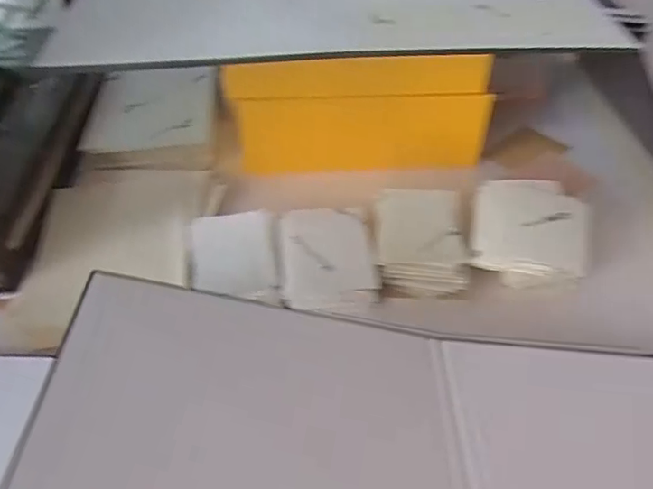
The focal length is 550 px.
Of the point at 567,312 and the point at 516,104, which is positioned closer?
the point at 567,312

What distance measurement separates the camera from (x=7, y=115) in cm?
66.9

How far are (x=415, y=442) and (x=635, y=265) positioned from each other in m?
0.370

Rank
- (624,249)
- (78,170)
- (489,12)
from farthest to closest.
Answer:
(78,170), (624,249), (489,12)

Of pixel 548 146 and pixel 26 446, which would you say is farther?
pixel 548 146

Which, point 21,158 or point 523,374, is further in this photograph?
point 21,158

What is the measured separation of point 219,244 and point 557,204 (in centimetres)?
35.7

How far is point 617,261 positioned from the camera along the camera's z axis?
619mm

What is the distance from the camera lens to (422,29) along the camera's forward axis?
0.554 meters

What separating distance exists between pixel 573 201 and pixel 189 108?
51.2cm

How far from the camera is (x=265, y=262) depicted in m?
0.575

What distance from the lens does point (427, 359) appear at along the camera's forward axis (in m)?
0.446

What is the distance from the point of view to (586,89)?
79.3cm

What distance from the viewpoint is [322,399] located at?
0.399m

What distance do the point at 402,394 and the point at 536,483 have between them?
109 mm

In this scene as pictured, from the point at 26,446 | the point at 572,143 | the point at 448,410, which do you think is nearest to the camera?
the point at 26,446

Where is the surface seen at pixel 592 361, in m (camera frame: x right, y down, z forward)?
(0.227, 0.100, 0.470)

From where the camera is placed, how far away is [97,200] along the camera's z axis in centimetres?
65.7

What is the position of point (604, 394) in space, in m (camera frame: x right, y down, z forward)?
(0.224, 0.121, 0.442)

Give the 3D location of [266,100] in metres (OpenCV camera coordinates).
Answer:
(-0.071, -0.171, 0.650)

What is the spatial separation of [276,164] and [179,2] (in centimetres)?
27.1

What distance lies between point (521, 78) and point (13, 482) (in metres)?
0.786

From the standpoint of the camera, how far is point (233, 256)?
0.574m
